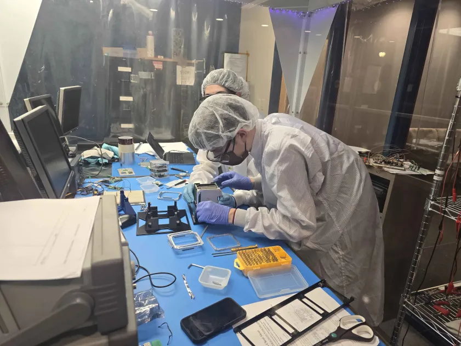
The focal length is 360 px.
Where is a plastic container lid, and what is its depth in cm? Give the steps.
Position in the image: (277, 281)
Endpoints: (250, 282), (305, 280)
Span in pixels = √((305 − 250)² + (282 − 280)²) = 55 px
True span ≈ 16.7 cm
Depth = focal length × true span / span in pixels = 360 × 16.7 / 55 = 109.3 cm
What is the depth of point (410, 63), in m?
1.80
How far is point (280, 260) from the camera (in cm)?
113.1
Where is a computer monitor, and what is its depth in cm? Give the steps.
Position in the image: (44, 152)
Endpoints: (29, 112), (60, 198)
Span in pixels = √((60 − 29)² + (198 − 112)²) = 91 px
True span ≈ 29.0 cm
Depth = focal length × true span / span in pixels = 360 × 29.0 / 91 = 114.7 cm
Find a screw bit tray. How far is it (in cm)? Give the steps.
Position in the image: (261, 259)
Endpoints: (233, 262), (290, 257)
Span in pixels = √((290 − 233)² + (262 − 257)²) = 57 px
True span ≈ 18.2 cm
Depth = focal length × true span / span in pixels = 360 × 18.2 / 57 = 114.9 cm
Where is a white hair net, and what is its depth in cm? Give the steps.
Position in the image: (221, 120)
Endpoints: (189, 138), (252, 103)
Span in pixels = √((252 − 189)² + (138 − 103)²) = 72 px
True span ≈ 26.4 cm
Depth = focal length × true span / span in pixels = 360 × 26.4 / 72 = 132.0 cm
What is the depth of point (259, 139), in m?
1.34
